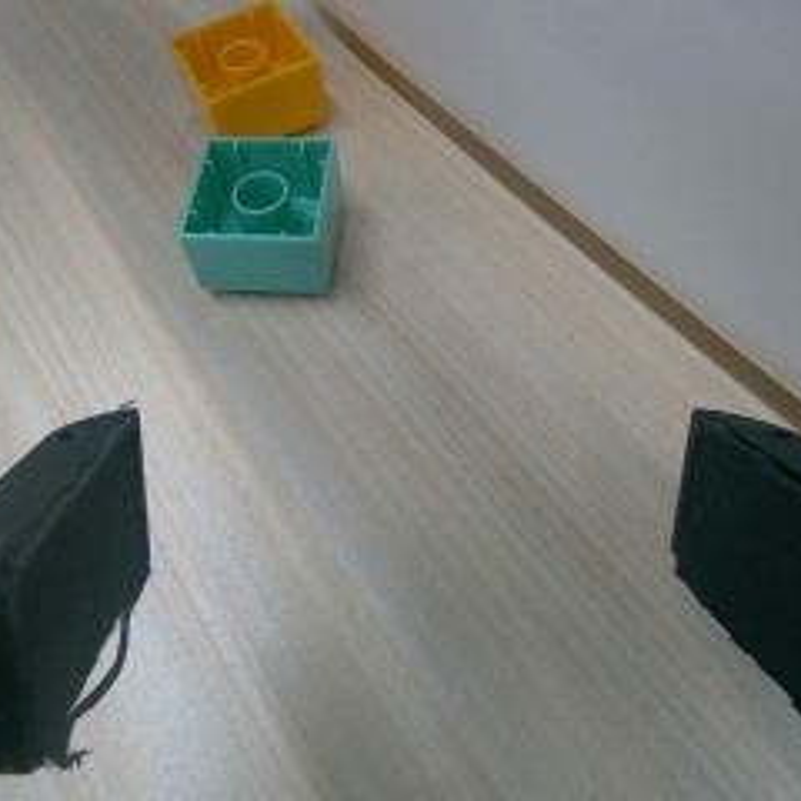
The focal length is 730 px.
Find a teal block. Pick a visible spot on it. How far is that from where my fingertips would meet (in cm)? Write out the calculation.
Where the fingertips would meet: pixel (403, 442), depth ≈ 11.2 cm
Teal block: pixel (261, 225), depth ≈ 16.4 cm
Forward = object depth - fingertip depth = 16.4 - 11.2 = 5.2 cm
Right of the fingertips ≈ -2.8 cm
Down from the fingertips ≈ -4.6 cm
Total distance = sqrt(forward^2 + right^2 + down^2) = sqrt(5.2^2 + (-2.8)^2 + (-4.6)^2) = 7.5 cm
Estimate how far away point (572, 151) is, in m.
0.15
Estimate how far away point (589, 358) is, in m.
0.16
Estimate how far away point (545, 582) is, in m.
0.14
